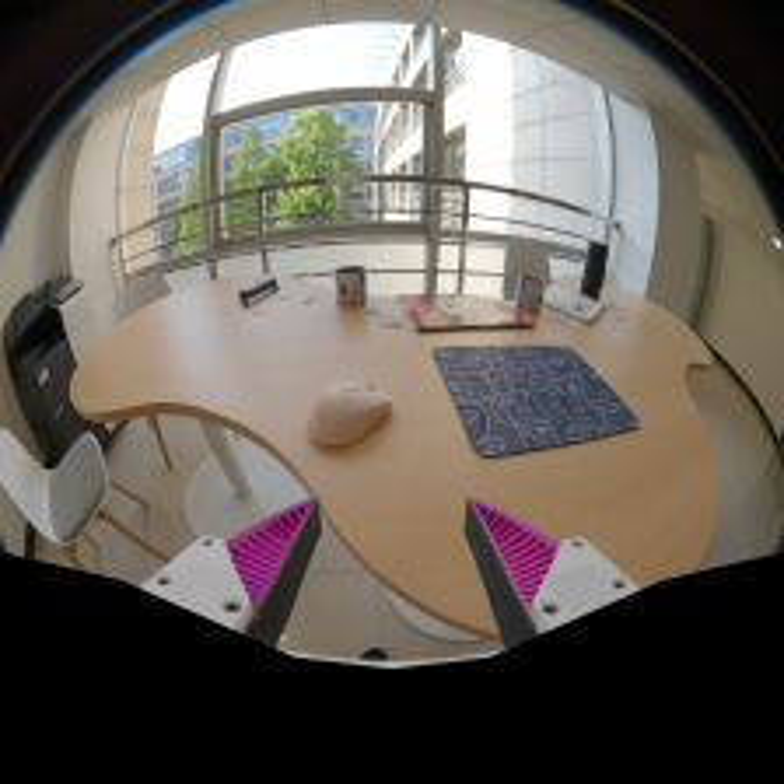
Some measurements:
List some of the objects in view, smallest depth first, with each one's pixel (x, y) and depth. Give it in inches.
1. beige computer mouse: [344, 411]; 13.6 in
2. dark blue mouse pad: [509, 400]; 16.1 in
3. patterned can: [351, 281]; 25.4 in
4. red magazine: [425, 313]; 25.5 in
5. patterned can: [530, 288]; 26.4 in
6. black stapler: [267, 285]; 31.3 in
7. white chair: [523, 253]; 60.3 in

